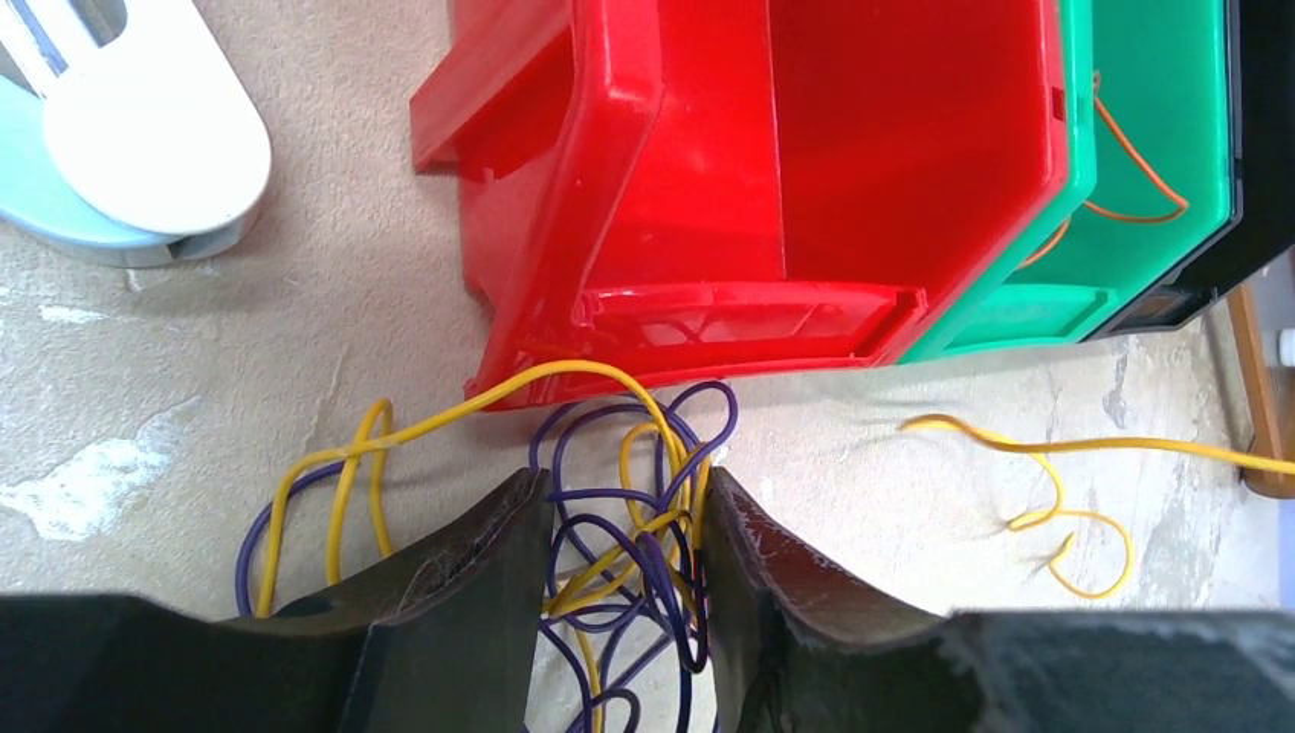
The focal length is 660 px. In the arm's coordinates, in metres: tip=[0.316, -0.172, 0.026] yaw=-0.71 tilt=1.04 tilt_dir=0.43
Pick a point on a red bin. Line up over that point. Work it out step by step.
Red bin: pixel (900, 138)
Where the gripper would land: (585, 478)
Gap right in the picture ~ 0.064 m
Gap up in the picture ~ 0.085 m
Picture right, in the arm's axes = (cos(yaw), sin(yaw)) = (cos(-0.71), sin(-0.71)) = (0.758, -0.652)
Picture up, in the arm's axes = (-sin(yaw), cos(yaw)) = (0.652, 0.758)
Move = gap right * picture right + gap up * picture up = 0.064 * (0.758, -0.652) + 0.085 * (0.652, 0.758) = (0.104, 0.023) m
New position = tip + move = (0.316, -0.172) + (0.104, 0.023) = (0.420, -0.149) m
Length of the move = sqrt(0.104**2 + 0.023**2) = 0.107 m
Lined up before the move (within 0.02 m)? 0.107 >= 0.02, so no
